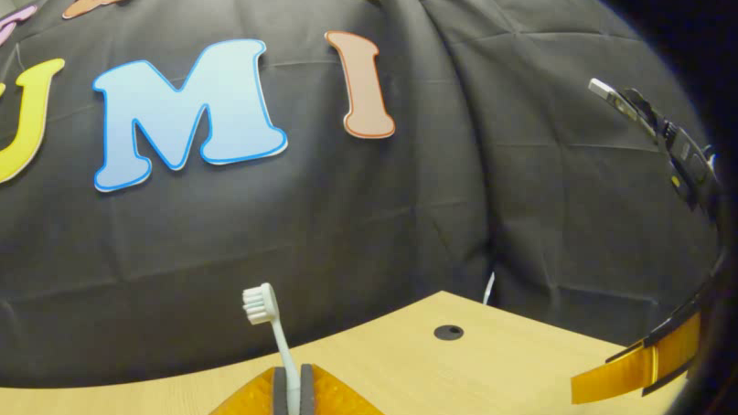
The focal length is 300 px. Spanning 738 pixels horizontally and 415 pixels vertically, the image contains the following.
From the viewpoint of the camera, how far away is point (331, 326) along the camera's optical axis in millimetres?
635

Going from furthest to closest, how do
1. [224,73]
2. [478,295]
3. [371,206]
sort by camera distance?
[478,295]
[371,206]
[224,73]

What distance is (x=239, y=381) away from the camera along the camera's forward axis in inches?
13.67

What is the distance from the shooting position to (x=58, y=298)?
29.3 cm

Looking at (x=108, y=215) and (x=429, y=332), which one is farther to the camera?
(x=429, y=332)

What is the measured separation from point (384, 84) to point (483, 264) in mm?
747

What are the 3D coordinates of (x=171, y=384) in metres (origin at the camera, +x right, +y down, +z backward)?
(-0.297, 0.316, -0.302)

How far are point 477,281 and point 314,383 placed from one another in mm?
995

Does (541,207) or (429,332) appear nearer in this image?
(429,332)

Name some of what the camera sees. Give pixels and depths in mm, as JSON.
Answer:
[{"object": "black cloth wall", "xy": [274, 211], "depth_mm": 581}]

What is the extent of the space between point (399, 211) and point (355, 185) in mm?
153

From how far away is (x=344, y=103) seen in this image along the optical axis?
0.704 m

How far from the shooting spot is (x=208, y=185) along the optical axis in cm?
50.6

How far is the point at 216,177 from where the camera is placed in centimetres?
51.6

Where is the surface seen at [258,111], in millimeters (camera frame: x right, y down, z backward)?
(-222, -242, -571)

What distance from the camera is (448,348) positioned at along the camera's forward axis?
19.02 inches

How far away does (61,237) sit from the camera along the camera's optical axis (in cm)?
32.0

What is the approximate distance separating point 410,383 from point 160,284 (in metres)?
0.491
